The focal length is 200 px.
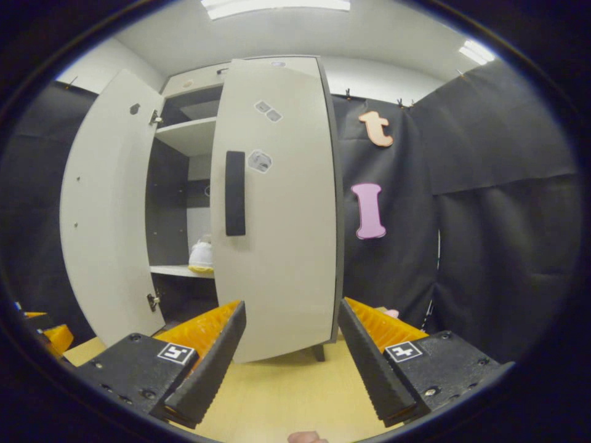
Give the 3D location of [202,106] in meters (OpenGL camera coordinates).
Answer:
(-0.322, 0.472, -0.531)

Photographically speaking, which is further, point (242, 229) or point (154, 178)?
point (154, 178)

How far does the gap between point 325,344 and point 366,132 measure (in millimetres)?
1164

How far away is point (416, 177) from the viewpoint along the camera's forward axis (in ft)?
3.100

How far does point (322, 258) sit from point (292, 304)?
13.1 centimetres

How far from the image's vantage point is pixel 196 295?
672 mm

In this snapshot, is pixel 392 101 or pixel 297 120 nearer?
pixel 297 120

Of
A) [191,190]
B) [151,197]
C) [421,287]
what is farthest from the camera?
[421,287]

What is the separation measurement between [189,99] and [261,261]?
2.056 feet

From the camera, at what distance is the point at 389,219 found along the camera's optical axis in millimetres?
936

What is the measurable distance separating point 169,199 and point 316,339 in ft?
2.146

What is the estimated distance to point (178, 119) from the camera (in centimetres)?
52.4

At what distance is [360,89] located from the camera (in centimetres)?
100.0

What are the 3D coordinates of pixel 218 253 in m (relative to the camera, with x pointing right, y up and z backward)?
(-0.149, -0.070, -0.358)

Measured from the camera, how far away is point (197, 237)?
27.30 inches

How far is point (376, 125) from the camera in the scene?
3.168ft

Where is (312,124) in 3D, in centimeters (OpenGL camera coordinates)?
(4.1, 25.1, -40.0)

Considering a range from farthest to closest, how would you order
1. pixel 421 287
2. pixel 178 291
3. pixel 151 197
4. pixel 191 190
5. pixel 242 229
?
1. pixel 421 287
2. pixel 191 190
3. pixel 178 291
4. pixel 151 197
5. pixel 242 229

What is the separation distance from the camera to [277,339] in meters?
0.384

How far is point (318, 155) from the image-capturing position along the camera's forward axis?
1.321 ft

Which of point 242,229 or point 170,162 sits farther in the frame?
point 170,162

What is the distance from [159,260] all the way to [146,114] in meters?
0.495

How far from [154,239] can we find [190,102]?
1.738 feet
